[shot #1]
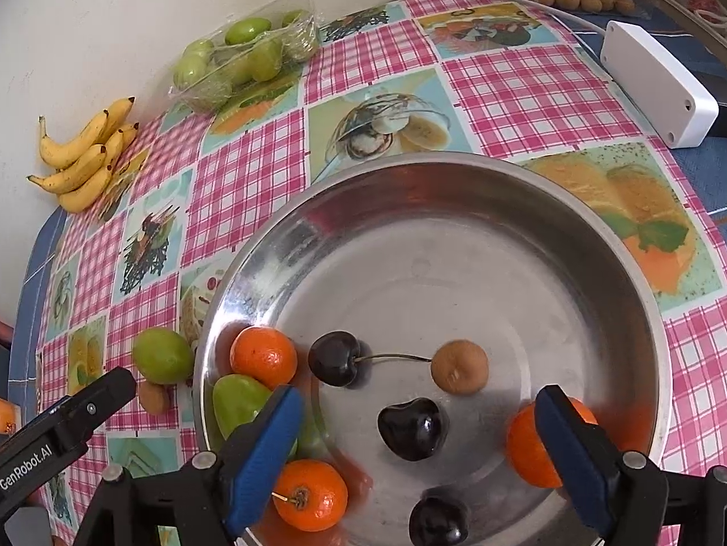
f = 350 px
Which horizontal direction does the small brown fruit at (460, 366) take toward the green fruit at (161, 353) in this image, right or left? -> left
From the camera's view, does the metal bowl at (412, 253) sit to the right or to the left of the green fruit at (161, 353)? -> right
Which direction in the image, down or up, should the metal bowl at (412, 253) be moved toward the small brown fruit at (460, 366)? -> down
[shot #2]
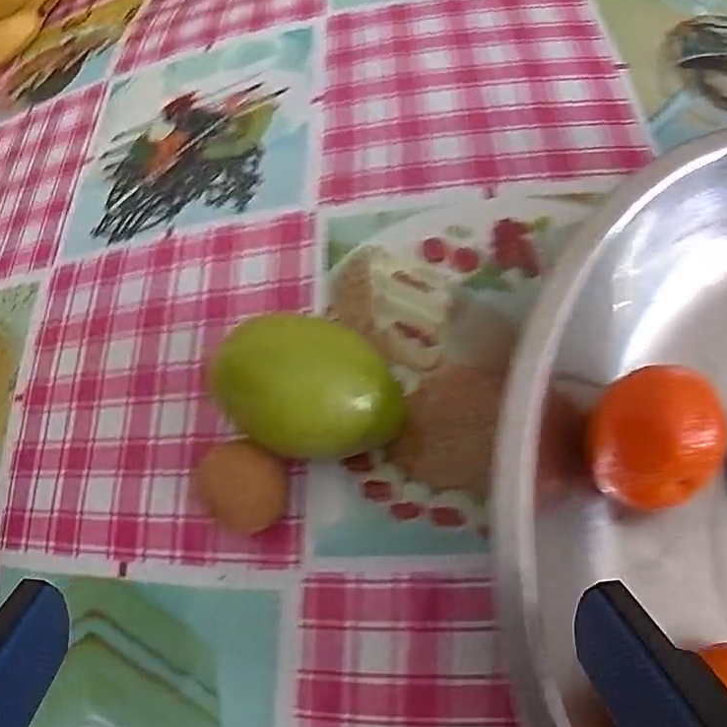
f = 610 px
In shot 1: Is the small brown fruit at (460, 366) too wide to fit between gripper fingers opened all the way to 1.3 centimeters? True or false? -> true
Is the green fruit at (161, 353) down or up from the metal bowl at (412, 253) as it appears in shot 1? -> down
